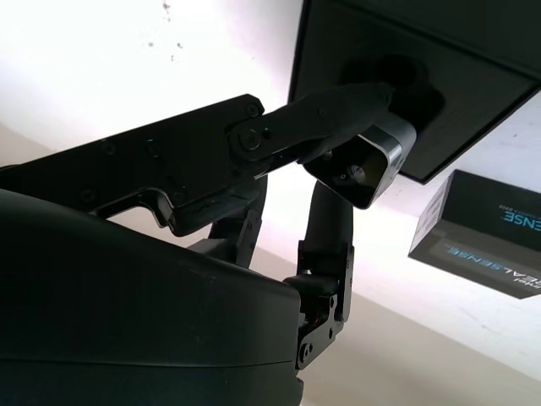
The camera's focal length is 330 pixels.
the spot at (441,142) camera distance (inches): 5.9
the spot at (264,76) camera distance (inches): 8.8
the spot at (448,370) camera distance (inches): 34.8
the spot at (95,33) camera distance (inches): 10.5
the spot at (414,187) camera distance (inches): 10.3
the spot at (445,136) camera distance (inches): 5.7
